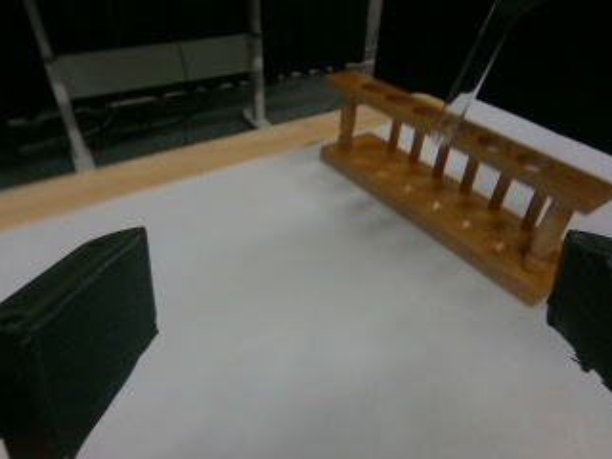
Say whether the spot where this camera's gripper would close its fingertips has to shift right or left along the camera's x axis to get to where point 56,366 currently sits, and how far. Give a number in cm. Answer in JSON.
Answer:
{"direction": "left", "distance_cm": 4.8}

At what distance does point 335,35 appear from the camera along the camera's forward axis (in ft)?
8.139

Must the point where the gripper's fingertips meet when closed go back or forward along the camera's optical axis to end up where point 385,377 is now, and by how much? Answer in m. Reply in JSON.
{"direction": "forward", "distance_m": 0.122}

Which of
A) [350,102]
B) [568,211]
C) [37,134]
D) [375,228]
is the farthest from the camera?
[37,134]

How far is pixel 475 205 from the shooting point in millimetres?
345

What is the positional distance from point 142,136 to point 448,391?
6.002 feet

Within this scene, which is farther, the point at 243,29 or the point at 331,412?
the point at 243,29

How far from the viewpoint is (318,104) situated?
85.75 inches

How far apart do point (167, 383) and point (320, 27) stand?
2.508 metres

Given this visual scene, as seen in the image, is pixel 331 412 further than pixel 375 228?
No

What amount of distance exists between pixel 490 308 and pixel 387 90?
19.4 centimetres

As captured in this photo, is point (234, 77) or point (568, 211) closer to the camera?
point (568, 211)

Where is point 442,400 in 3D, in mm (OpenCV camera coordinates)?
(74, 93, 223)

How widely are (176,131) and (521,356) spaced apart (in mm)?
1835

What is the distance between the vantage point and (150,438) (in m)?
0.203

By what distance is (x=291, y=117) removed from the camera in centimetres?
203.2

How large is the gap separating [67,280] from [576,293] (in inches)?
3.57

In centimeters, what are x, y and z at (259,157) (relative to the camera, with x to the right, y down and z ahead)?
(-5.2, -8.0, 46.5)

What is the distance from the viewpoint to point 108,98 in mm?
1973

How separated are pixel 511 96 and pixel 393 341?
1.004 meters

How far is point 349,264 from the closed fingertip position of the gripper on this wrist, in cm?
19.6

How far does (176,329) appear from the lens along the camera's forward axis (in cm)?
25.5

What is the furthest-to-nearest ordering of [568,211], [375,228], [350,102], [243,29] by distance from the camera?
[243,29] > [350,102] > [375,228] > [568,211]

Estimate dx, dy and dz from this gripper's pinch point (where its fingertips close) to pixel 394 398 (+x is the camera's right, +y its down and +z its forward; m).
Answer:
(0.037, 0.089, 0.111)

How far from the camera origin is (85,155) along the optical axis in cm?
157.2

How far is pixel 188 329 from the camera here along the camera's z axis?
0.838 feet

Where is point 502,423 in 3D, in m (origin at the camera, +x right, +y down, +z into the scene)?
(0.102, 0.101, 0.214)
